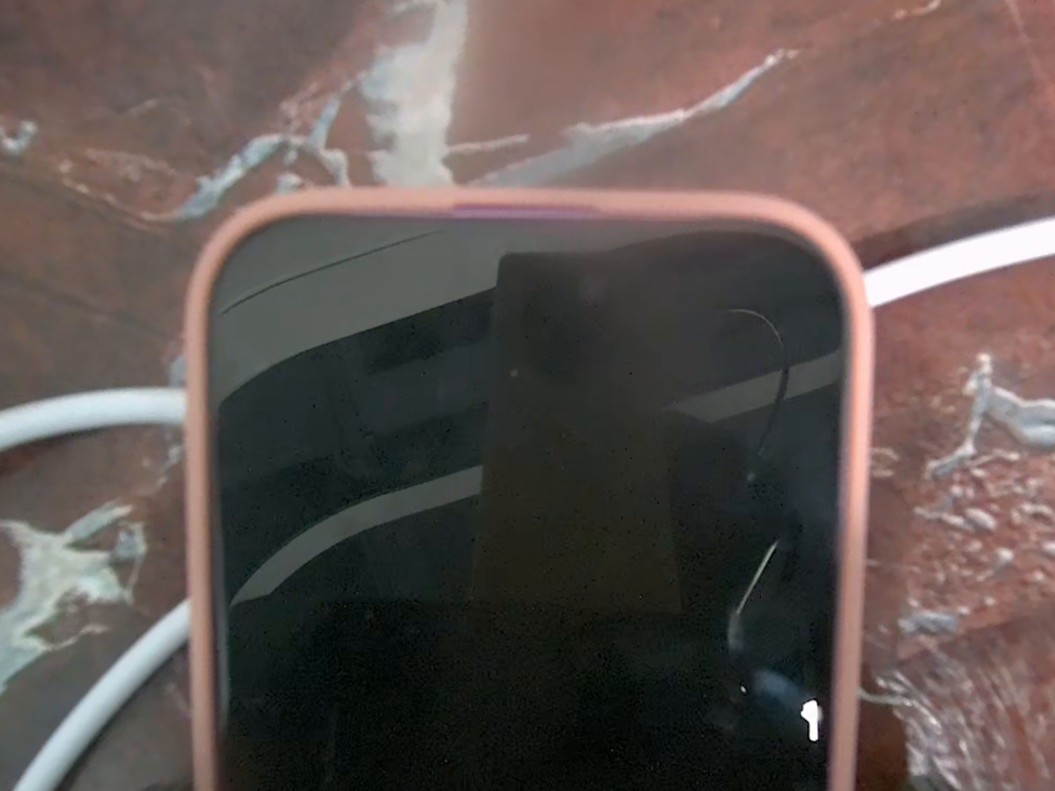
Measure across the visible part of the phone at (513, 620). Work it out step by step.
Actual size ≈ 7.9 cm
Opposite edges: (192, 620), (857, 620)
Size in pixels = 857 - 192 = 665 px
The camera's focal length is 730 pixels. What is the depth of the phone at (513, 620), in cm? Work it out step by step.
Depth = focal length × actual size / size in pixels = 730 × 7.9 / 665 = 8.7 cm
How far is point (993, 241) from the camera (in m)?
0.094
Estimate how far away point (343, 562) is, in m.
0.085
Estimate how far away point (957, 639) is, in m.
0.097
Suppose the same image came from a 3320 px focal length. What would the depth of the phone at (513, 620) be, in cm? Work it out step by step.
Depth = focal length × actual size / size in pixels = 3320 × 7.9 / 665 = 39.4 cm
